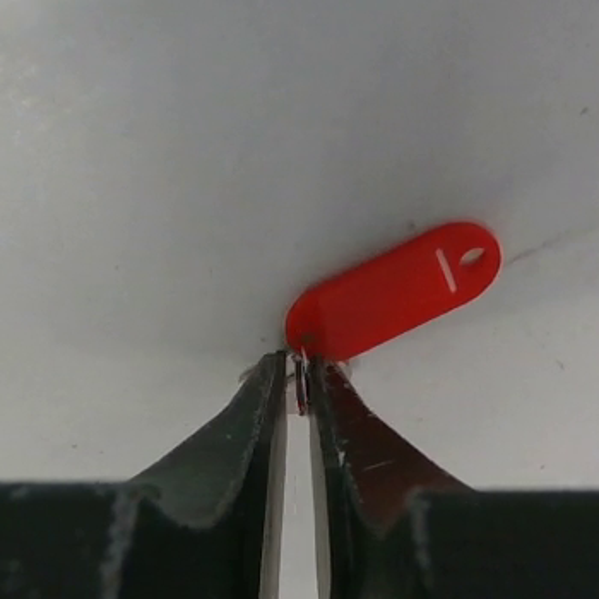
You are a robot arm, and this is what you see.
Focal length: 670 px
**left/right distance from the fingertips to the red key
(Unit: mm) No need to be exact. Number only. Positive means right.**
11

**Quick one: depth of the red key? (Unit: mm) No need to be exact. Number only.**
143

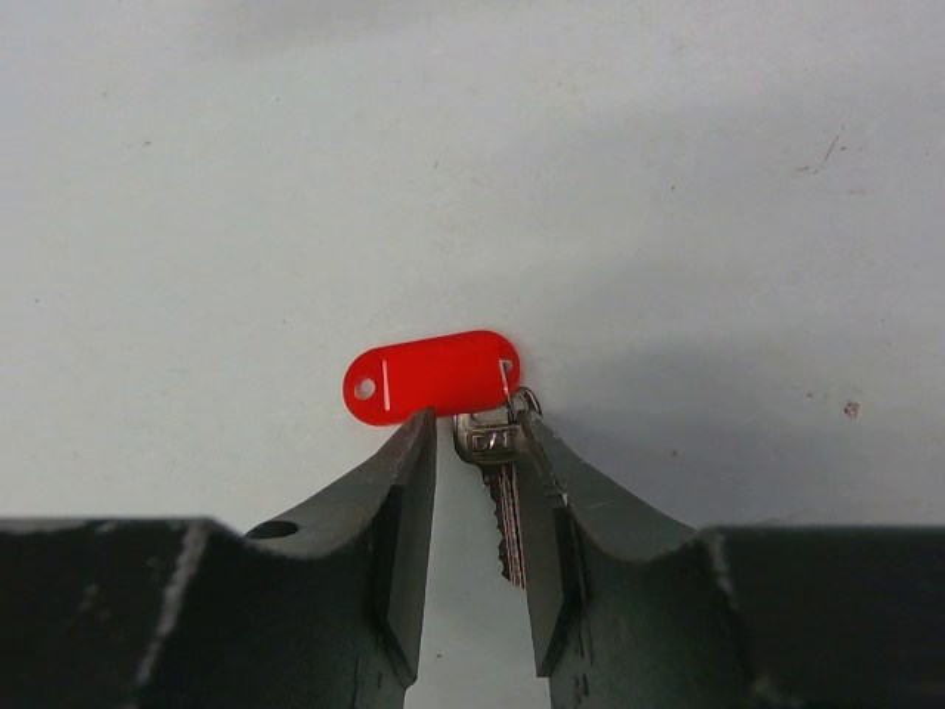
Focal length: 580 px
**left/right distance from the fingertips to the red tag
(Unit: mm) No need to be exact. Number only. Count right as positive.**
-6

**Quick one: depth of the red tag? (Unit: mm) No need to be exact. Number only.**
155

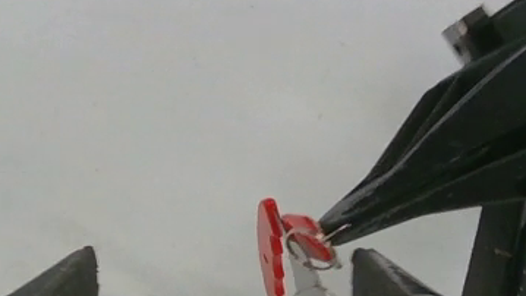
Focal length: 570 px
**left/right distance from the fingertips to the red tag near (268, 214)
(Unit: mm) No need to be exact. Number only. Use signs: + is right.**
20

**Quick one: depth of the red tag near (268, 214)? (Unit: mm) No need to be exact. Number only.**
258

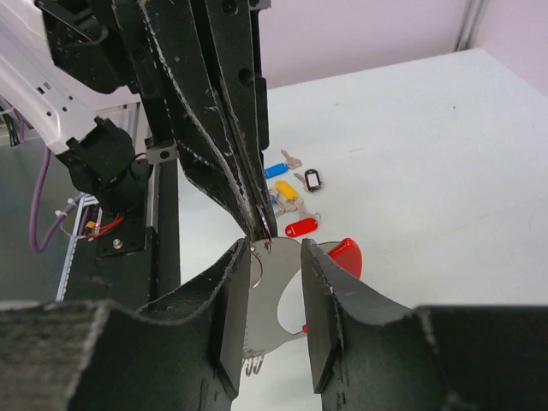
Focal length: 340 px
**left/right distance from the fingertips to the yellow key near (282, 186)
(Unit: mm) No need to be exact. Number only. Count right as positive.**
9

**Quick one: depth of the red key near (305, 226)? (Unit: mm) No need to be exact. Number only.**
485

